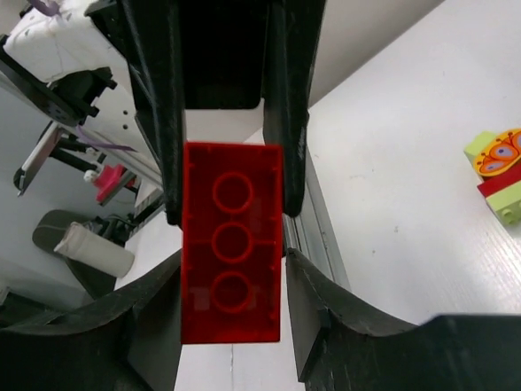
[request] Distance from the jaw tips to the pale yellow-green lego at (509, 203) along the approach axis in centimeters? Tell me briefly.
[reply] Looks like 14.1cm.
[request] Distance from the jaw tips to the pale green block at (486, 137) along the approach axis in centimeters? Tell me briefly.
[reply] Looks like 23.2cm.
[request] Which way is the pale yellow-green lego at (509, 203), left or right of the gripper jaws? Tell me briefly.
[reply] Right, as far as I can tell.
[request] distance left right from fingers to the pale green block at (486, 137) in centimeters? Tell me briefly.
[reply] From here, 26.7cm to the right.
